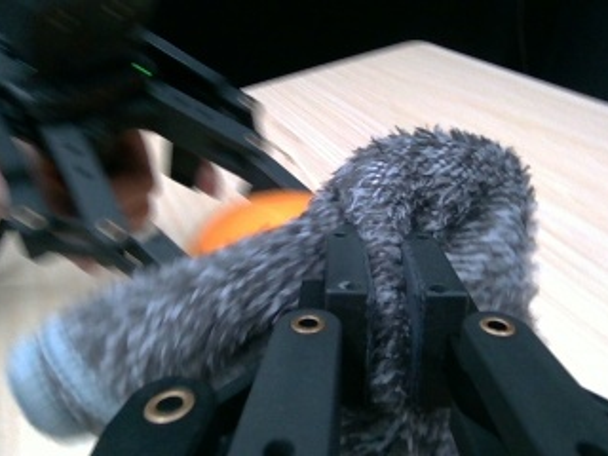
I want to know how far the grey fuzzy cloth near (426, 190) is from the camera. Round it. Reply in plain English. Seen from the camera, the grey fuzzy cloth near (426, 190) lies at a depth of 9 cm.
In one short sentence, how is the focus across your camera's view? The middle of the view is fairly sharp, while the left side is quite blurry.
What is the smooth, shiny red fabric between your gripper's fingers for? It's fuzzy and grey, not smooth, shiny or red.
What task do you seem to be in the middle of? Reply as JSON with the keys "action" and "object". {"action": "gripping or handling", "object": "fuzzy grey cloth-like item"}
